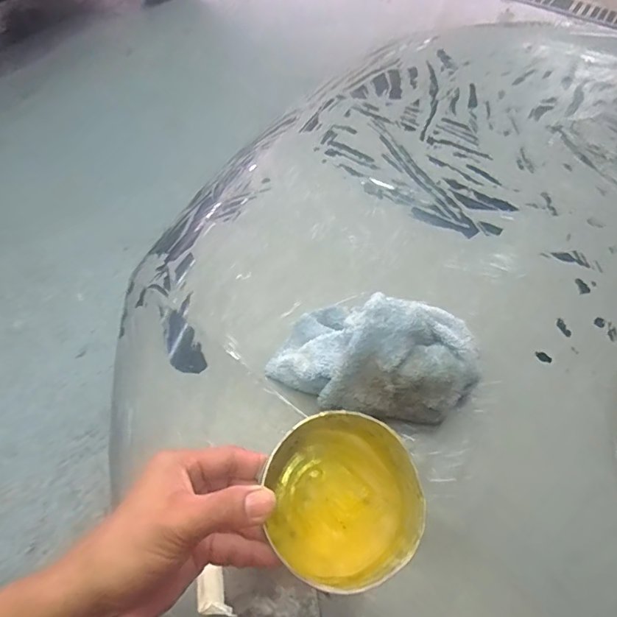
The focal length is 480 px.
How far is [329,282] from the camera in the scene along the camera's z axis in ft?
1.860

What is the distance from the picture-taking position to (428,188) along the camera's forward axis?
2.153 ft

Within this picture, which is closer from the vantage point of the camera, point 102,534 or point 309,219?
point 102,534

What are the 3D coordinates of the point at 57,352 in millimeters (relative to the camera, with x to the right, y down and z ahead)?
(-798, 139, 1533)

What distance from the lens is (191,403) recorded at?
0.506m

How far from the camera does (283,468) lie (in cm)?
34.5

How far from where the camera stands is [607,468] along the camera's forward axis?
0.458 meters

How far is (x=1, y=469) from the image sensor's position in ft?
4.433

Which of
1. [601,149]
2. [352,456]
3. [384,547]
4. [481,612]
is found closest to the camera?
[384,547]

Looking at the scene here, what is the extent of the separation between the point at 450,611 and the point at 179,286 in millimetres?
445

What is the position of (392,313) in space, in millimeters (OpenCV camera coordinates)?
(77, 4, 441)

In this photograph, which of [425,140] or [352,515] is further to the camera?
[425,140]

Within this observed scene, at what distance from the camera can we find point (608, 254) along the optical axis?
601 mm

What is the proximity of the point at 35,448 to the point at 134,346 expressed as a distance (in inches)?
41.90

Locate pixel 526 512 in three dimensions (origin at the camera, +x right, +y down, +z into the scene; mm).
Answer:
(195, 182, 431)

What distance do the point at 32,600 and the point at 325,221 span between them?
0.478 meters

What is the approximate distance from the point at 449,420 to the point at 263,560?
0.760 feet

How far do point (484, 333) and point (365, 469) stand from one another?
257 millimetres

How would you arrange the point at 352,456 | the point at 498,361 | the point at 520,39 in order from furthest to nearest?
the point at 520,39 → the point at 498,361 → the point at 352,456

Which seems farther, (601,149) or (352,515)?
(601,149)

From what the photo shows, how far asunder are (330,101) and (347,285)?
39.3 cm

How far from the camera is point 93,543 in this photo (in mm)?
285

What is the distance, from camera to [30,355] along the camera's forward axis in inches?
60.75
